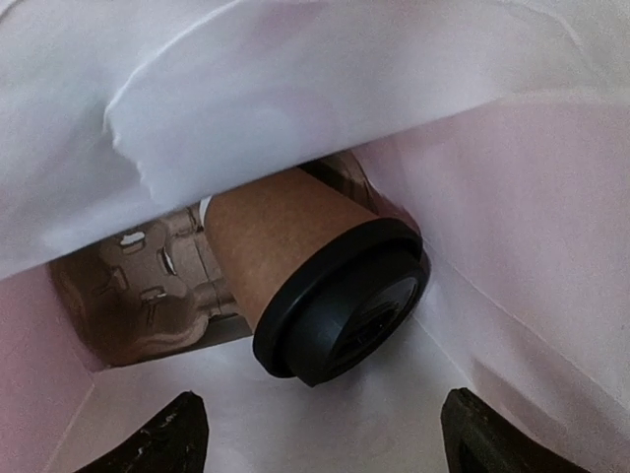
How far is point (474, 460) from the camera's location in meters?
0.072

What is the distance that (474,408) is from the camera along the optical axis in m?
0.075

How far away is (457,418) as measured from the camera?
83mm

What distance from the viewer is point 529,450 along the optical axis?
0.173 feet

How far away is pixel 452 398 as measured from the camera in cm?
8.9

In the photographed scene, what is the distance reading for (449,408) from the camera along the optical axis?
91mm

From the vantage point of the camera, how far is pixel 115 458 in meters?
0.053
